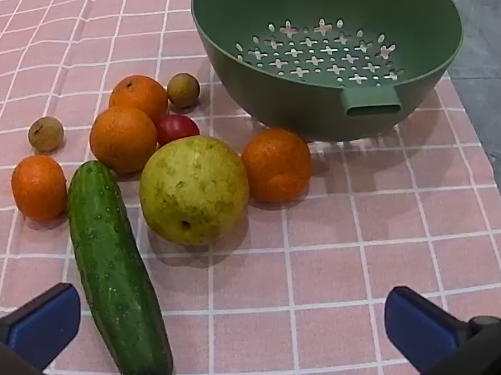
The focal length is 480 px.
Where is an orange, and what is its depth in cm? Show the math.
Pixel: (277, 157)
Opposite edges: (268, 129), (287, 200)
Size in pixels = √((287 - 268)² + (200 - 129)²) = 73 px
Physical size ≈ 4.6 cm
Depth = focal length × physical size / size in pixels = 480 × 4.6 / 73 = 30.2 cm
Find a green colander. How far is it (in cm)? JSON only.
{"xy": [327, 37], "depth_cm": 41.4}
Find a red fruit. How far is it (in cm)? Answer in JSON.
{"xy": [171, 123], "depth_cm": 32.8}
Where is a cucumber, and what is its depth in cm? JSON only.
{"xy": [119, 291], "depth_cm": 24.1}
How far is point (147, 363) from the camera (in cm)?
22.3
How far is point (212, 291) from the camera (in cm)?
27.7
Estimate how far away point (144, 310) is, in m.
0.238
